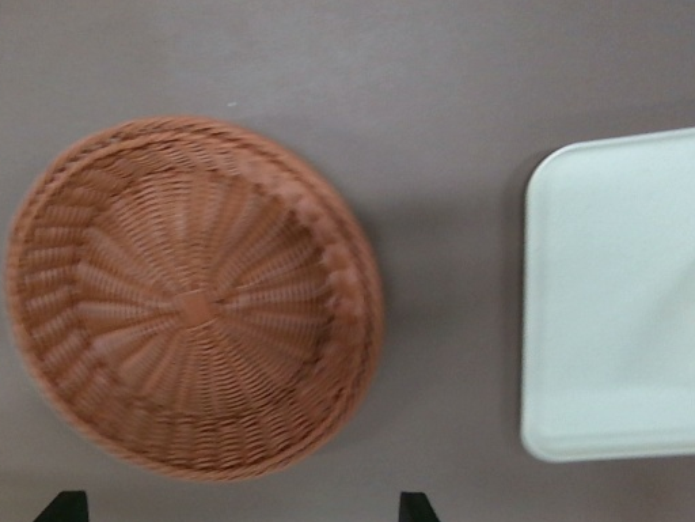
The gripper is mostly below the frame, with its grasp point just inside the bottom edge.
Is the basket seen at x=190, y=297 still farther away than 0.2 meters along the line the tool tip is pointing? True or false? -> True
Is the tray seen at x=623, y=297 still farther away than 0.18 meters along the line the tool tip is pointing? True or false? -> True
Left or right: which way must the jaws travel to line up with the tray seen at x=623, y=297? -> Right
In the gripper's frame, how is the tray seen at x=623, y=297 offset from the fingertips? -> 28.0 centimeters to the right, 3.6 centimeters up and 25.9 centimeters forward
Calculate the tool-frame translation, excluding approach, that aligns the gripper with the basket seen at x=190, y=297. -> 6.7 centimeters to the left and 3.4 centimeters up
